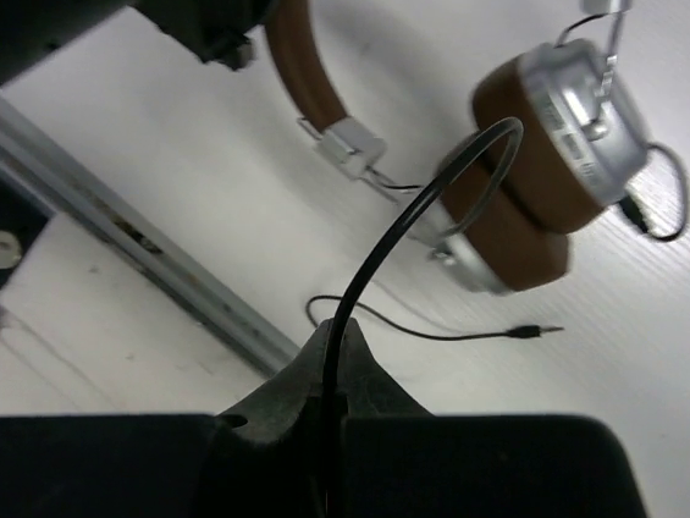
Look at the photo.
**Question:** depth check: point (43,185) beyond the headphones @ (568,116)?
**Answer:** Yes

**Question:** If you measured straight from the headphones @ (568,116) to point (583,91) with a ruler, what would you get?
**Answer:** 1.1 cm

**Question:** So how far away from us is point (290,213) in this picture?
**Answer:** 33.3 cm

**Question:** Depth estimate for point (684,259), please.
**Answer:** 29.9 cm

**Question:** What distance is there between point (583,372) and point (34,185)?
**Answer:** 40.7 cm

**Question:** Tell me which of point (583,91) and point (523,314) is more distant from the lens.
**Answer:** Point (523,314)

